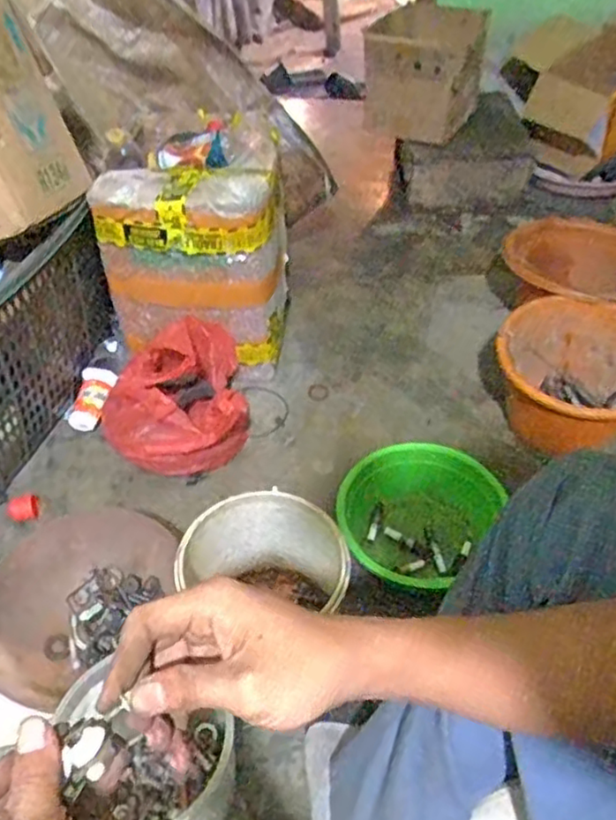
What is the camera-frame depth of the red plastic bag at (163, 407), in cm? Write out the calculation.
Edges: (181, 318), (181, 475)
Real size across the view ≈ 24.7 cm
Size in the image = 475 - 318 = 157 px
Focal length ≈ 660 px
Distance = focal length · real size / size in the image = 660 · 24.7 / 157 = 103.8 cm
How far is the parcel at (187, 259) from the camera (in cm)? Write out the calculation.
Edges: (243, 169), (243, 375)
Real size across the view ≈ 33.6 cm
Size in the image = 375 - 169 = 206 px
Distance = focal length · real size / size in the image = 660 · 33.6 / 206 = 107.7 cm
